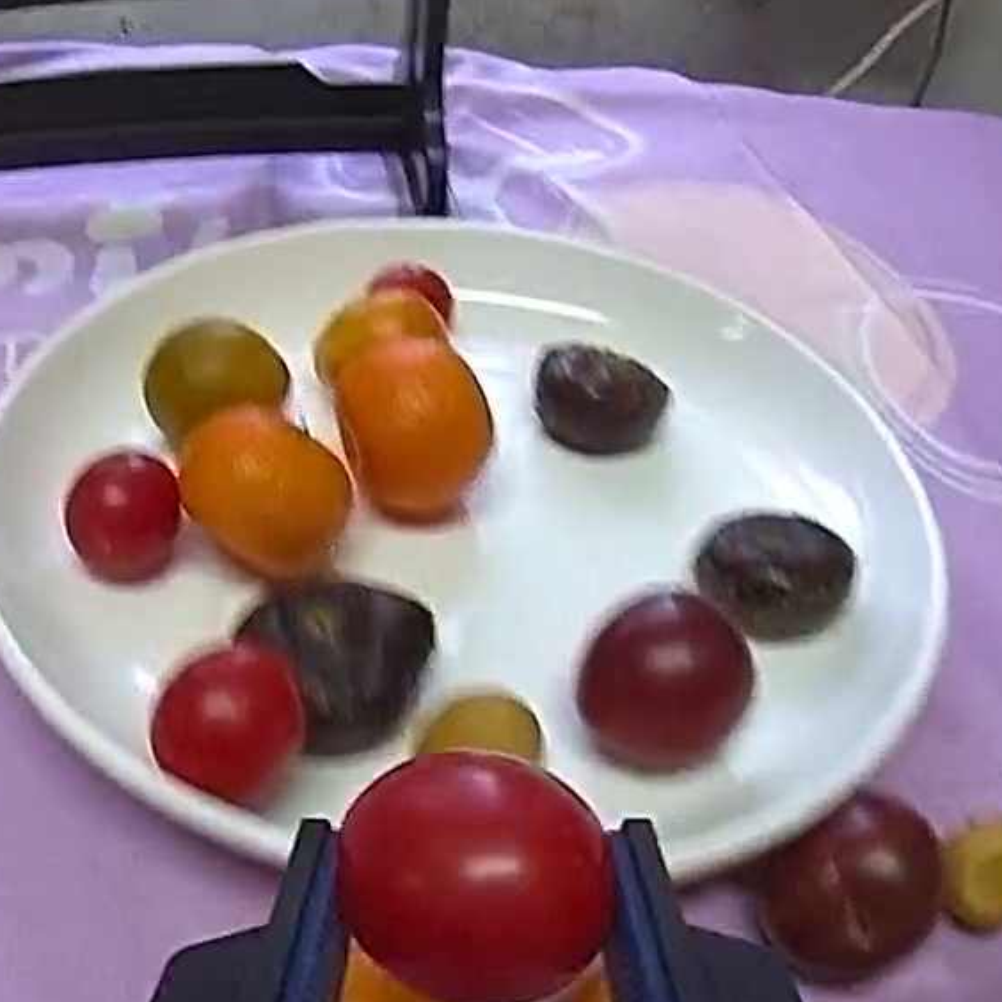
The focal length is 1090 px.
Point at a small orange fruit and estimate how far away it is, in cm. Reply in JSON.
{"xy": [265, 487], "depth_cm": 25.5}
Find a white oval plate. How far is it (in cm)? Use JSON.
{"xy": [560, 535], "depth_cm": 30.5}
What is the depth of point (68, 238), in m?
0.39
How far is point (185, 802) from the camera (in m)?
0.20
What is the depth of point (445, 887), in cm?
10.3
